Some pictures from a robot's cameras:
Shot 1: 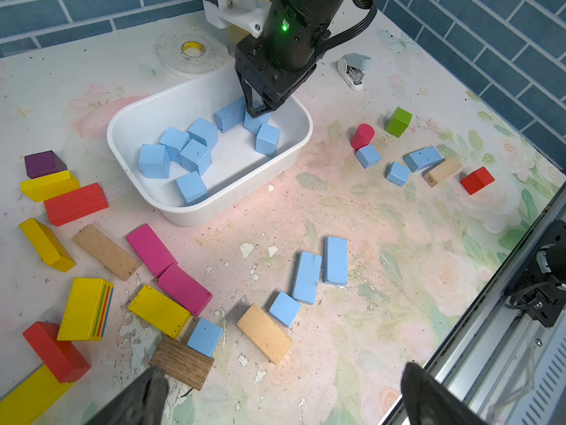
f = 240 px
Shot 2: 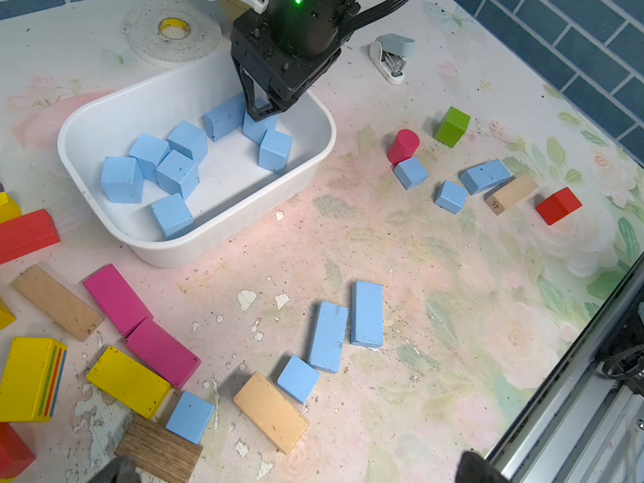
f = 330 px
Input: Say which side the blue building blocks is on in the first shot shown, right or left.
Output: left
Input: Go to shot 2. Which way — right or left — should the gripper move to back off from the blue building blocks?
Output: right
